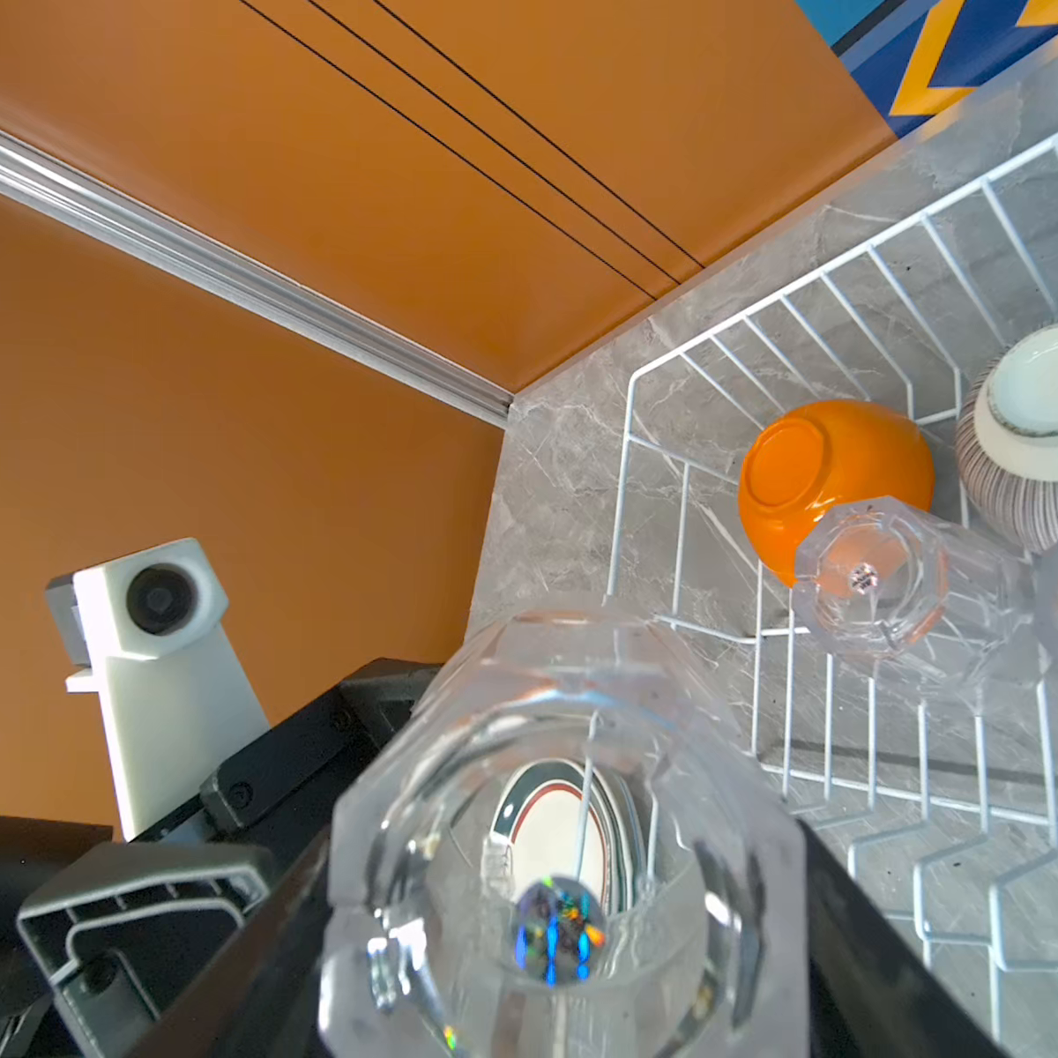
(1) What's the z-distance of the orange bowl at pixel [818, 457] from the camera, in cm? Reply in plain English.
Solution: In this image, the depth of the orange bowl at pixel [818, 457] is roughly 32.5 cm.
